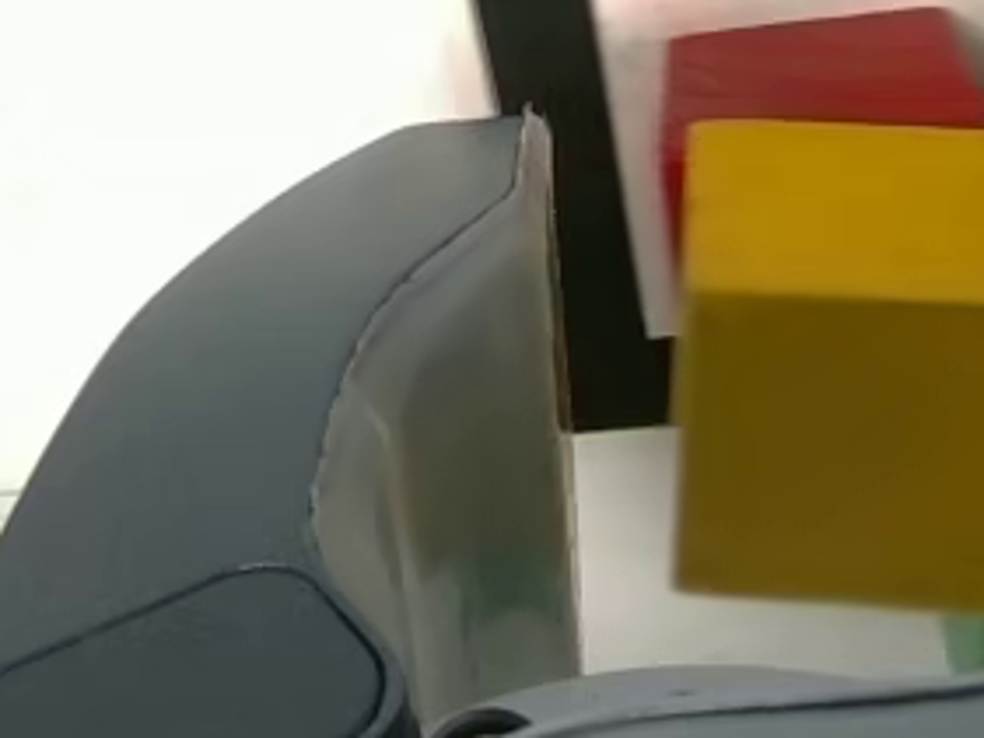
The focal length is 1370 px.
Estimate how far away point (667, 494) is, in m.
0.244
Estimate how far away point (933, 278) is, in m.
0.131
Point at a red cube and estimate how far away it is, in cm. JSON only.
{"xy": [887, 64], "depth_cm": 18.1}
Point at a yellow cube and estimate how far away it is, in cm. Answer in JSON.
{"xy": [905, 316], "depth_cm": 12.9}
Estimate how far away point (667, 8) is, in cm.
19.8
